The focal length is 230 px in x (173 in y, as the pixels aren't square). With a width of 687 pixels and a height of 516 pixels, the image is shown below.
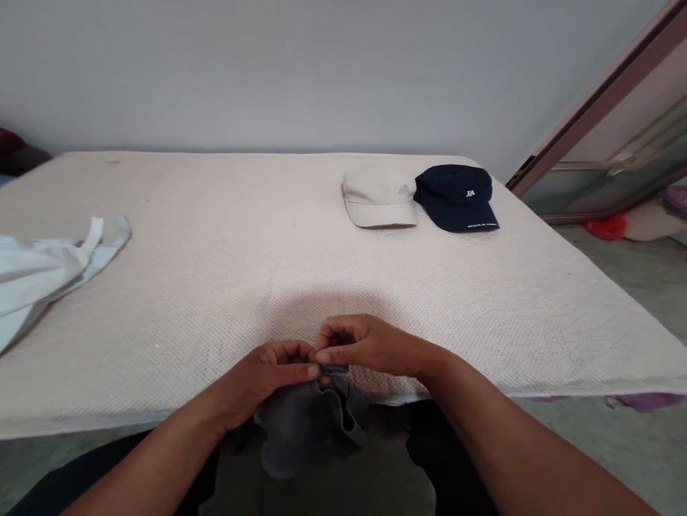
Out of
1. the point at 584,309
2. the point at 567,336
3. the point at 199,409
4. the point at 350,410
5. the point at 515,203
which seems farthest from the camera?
the point at 515,203

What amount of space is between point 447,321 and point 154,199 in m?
0.69

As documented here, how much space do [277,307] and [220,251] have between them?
0.19 meters

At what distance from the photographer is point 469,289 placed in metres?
0.39

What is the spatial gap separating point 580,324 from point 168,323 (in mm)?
621

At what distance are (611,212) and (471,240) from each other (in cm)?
125.0

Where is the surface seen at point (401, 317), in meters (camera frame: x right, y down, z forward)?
(0.088, 0.121, 0.346)

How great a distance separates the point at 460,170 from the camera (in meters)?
0.54

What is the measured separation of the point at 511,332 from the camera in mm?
340

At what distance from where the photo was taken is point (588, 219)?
118.6 cm

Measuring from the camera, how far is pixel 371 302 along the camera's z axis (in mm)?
360

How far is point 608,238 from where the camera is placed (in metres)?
1.17

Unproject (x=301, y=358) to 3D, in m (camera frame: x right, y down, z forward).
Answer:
(-0.048, 0.151, 0.253)

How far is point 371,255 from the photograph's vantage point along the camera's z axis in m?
0.43

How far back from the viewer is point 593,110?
674 millimetres

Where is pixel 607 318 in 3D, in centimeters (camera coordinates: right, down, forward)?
(42.2, 12.9, 37.0)

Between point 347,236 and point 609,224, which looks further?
point 609,224

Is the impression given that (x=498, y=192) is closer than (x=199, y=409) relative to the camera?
No

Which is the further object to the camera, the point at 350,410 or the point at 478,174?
the point at 478,174

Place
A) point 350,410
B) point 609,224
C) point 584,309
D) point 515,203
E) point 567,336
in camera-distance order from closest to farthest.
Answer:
point 350,410
point 567,336
point 584,309
point 515,203
point 609,224

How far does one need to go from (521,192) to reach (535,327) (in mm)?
975

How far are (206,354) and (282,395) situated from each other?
149 millimetres

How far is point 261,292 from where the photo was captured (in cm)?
36.4
